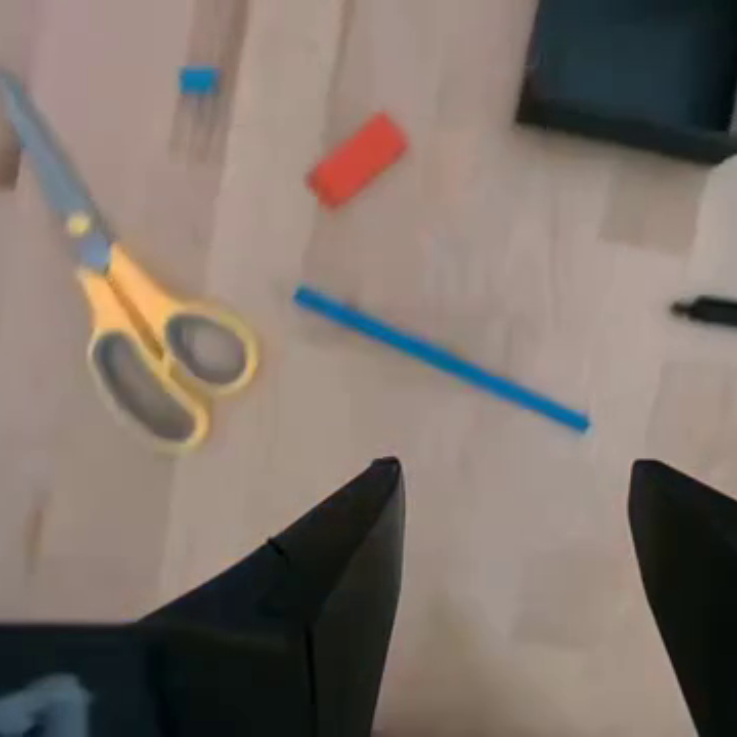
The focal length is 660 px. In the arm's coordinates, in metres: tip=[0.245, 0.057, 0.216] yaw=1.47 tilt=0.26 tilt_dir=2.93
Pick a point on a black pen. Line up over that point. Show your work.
Black pen: pixel (719, 310)
Spot straight below the gripper: (459, 364)
Gap right in the image ≈ 0.129 m
Gap up in the image ≈ 0.028 m
Image right, in the arm's axes = (cos(yaw), sin(yaw)) = (cos(1.47), sin(1.47)) = (0.101, 0.995)
Image up, in the arm's axes = (-sin(yaw), cos(yaw)) = (-0.995, 0.101)
Move = gap right · image right + gap up · image up = 0.129 · (0.101, 0.995) + 0.028 · (-0.995, 0.101) = (-0.015, 0.131) m
New position = tip + move = (0.245, 0.057) + (-0.015, 0.131) = (0.230, 0.188) m
Distance to move = √((-0.015)² + 0.131²) = 0.132 m
Lined up to begin with (within 0.02 m)? 0.132 ≥ 0.02, so no
